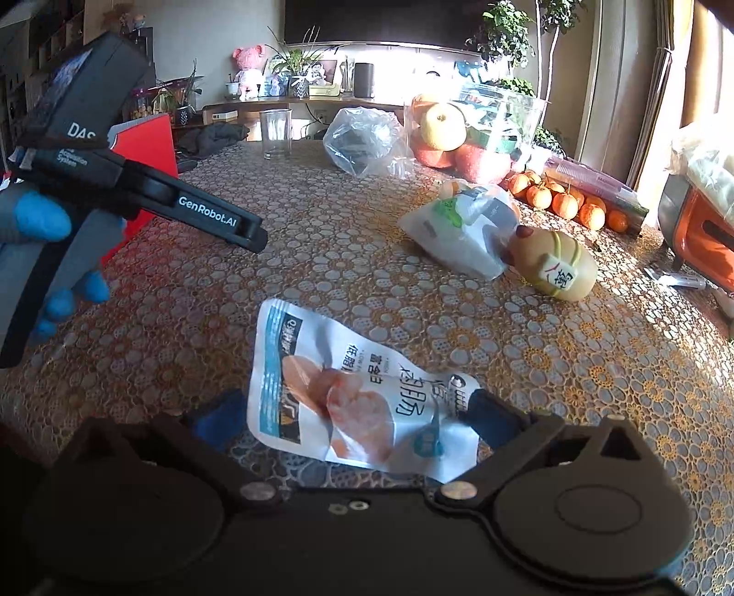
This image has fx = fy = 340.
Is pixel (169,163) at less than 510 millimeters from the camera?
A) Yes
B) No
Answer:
A
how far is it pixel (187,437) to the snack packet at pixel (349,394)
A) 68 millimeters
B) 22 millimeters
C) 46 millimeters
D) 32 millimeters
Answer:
A
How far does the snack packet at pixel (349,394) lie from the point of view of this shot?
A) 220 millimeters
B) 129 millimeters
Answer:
B
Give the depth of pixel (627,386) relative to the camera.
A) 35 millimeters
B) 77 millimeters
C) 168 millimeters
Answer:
C
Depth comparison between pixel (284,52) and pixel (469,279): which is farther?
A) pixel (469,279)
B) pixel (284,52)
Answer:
B
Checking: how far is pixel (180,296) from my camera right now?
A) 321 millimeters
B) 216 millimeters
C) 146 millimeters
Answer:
B
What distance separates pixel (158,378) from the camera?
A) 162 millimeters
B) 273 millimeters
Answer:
A
